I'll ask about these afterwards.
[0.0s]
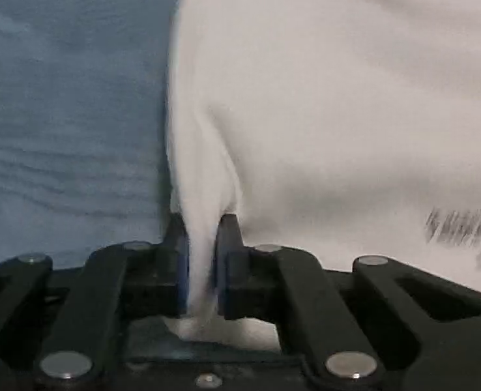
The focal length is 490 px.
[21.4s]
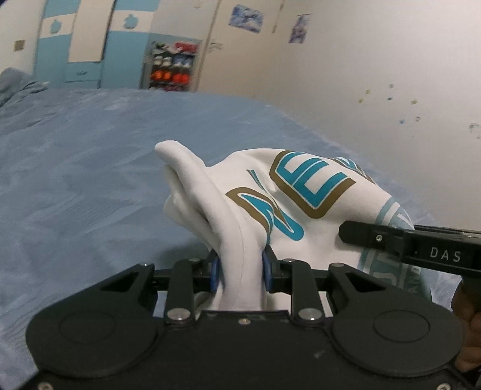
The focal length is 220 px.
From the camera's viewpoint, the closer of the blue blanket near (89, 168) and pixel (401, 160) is the blue blanket near (89, 168).
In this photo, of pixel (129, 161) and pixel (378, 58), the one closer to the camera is pixel (129, 161).
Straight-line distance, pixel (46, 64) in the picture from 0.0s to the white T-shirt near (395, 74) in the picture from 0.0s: 149 millimeters.
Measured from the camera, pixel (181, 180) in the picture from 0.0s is 154 millimeters away.
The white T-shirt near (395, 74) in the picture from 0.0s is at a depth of 193 millimeters.
